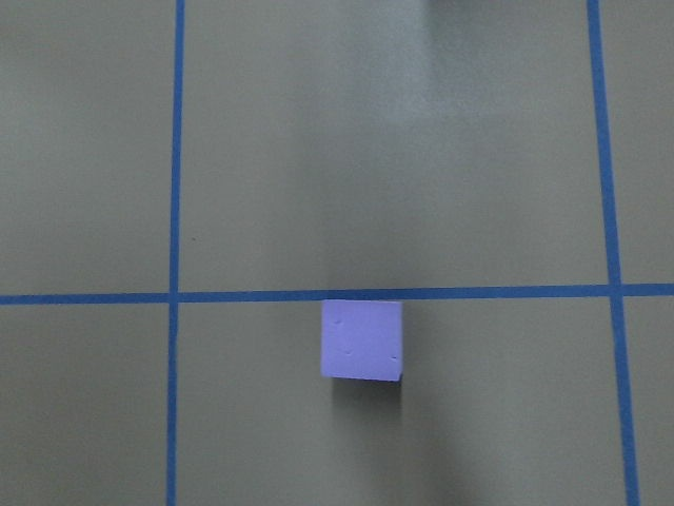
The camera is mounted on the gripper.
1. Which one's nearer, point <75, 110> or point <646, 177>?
Point <646, 177>
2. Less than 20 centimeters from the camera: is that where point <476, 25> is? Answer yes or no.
No
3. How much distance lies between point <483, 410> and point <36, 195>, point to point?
~52.9 centimeters
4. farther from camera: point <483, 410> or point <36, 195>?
Point <36, 195>
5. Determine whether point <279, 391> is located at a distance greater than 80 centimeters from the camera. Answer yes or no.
No
